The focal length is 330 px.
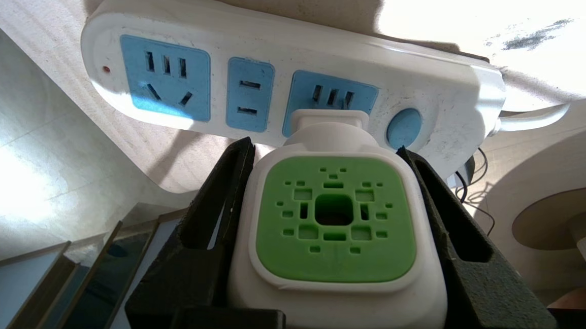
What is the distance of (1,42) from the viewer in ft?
3.358

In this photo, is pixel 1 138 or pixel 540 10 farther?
pixel 1 138

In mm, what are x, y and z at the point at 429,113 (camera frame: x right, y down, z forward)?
(61, -23, 146)

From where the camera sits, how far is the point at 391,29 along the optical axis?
0.474ft

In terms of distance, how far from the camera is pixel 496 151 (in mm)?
1108

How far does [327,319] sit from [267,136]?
0.347ft

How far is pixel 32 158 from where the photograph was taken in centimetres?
145.6

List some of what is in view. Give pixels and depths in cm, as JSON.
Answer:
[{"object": "power strip", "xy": [275, 79], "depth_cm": 14.0}]

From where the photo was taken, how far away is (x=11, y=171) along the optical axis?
5.035ft

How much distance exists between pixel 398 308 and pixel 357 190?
1.17 inches

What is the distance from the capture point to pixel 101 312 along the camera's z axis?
149.4 cm

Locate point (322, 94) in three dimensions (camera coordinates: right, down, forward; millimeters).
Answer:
(13, -31, 142)

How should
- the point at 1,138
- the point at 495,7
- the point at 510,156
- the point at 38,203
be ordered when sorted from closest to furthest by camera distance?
the point at 495,7 → the point at 510,156 → the point at 1,138 → the point at 38,203

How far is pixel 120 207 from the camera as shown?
1634 millimetres

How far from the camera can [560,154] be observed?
107.2 centimetres

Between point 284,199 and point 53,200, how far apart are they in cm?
200.7

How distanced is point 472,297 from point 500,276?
0.035 feet

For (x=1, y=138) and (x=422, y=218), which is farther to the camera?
(x=1, y=138)
